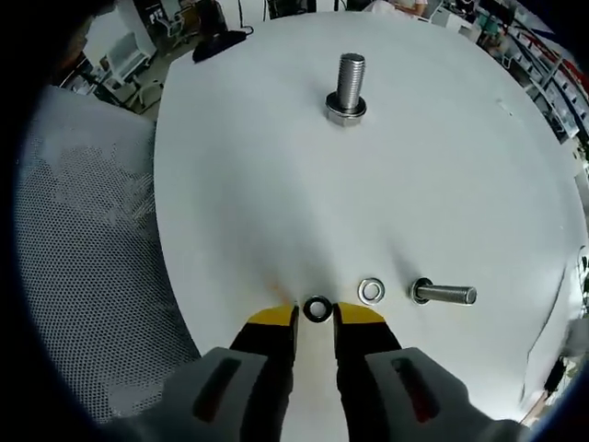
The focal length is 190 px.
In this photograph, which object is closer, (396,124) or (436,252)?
(436,252)

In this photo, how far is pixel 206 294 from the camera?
128mm

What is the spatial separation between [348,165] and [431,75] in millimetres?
249

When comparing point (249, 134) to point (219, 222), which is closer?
point (219, 222)

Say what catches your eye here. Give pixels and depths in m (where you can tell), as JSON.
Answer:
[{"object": "threaded stud", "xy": [348, 85], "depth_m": 0.124}, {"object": "mesh chair", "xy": [83, 239]}, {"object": "loose bolt", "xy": [444, 294], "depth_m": 0.087}, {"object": "white table", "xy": [258, 184], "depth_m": 0.150}, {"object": "silver washer", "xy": [371, 291], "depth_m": 0.125}, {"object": "dark washer", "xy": [317, 308], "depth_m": 0.122}]

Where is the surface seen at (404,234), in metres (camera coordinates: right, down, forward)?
(0.073, 0.011, 0.135)

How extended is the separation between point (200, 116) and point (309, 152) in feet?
0.477

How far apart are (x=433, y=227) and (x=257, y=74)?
26.6cm

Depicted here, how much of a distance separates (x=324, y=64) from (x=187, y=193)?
0.226 meters

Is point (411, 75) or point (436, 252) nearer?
point (436, 252)

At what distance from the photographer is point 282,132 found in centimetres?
16.3

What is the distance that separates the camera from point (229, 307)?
12.5 cm

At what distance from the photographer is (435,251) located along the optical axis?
0.426 feet

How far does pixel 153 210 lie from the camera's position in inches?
6.09

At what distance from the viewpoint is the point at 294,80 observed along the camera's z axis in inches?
7.35

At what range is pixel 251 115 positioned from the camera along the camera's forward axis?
0.172 meters

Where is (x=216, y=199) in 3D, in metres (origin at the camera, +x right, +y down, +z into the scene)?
(-0.076, -0.017, 0.148)

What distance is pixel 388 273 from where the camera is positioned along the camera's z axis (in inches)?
5.02
